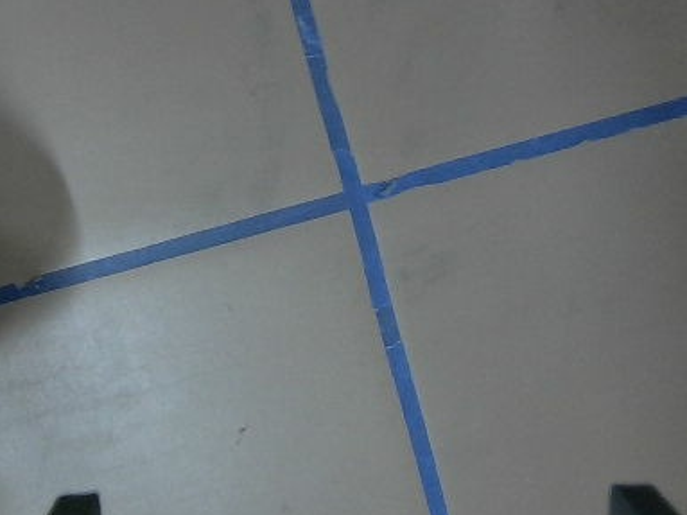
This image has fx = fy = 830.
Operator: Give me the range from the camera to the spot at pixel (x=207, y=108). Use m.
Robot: Depth: 0.426 meters.
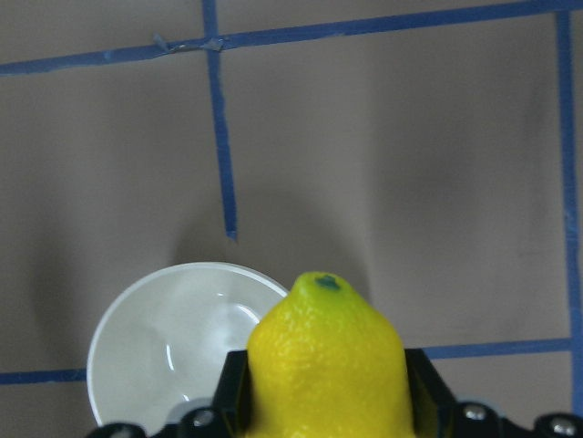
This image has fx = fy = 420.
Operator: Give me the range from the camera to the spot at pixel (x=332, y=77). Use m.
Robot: Depth: 0.298 meters.
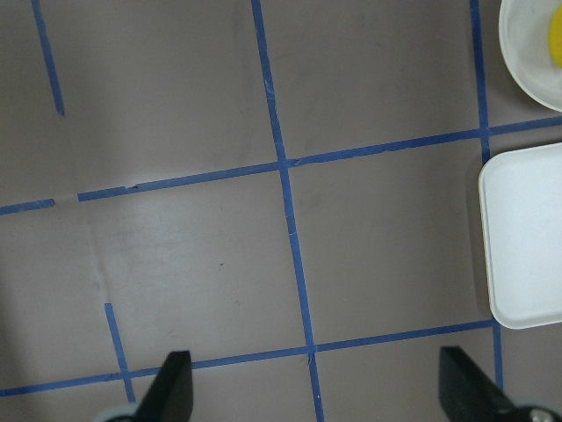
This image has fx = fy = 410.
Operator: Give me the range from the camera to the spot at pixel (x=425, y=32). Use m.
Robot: Depth: 0.451 meters.
